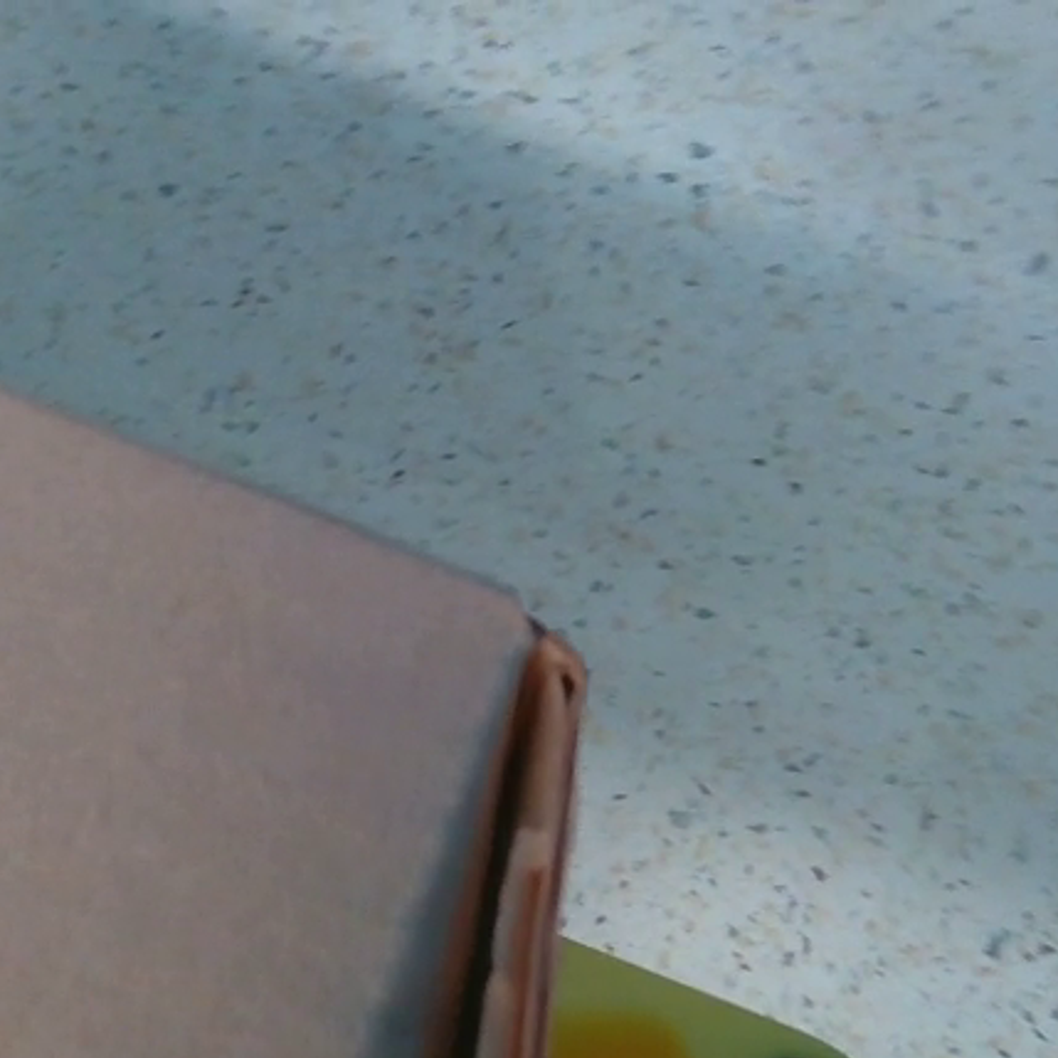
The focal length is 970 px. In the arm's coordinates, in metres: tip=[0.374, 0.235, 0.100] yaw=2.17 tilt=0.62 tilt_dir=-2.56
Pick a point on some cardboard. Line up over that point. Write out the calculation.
Cardboard: at (85, 815)
Spot straight below the gripper: (401, 862)
Error right in the image ≈ -0.024 m
Error up in the image ≈ 0.015 m
Image right, in the arm's axes = (cos(yaw), sin(yaw)) = (cos(2.17), sin(2.17)) = (-0.564, 0.826)
Image up, in the arm's axes = (-sin(yaw), cos(yaw)) = (-0.826, -0.564)
Move = error right × image right + error up × image up = -0.024 × (-0.564, 0.826) + 0.015 × (-0.826, -0.564) = (0.001, -0.028) m
Target = tip + move = (0.374, 0.235) + (0.001, -0.028) = (0.375, 0.207) m
Length of the move = √(0.001² + (-0.028)²) = 0.028 m
Lined up before the move (within 0.02 m)? 0.028 ≥ 0.02, so no
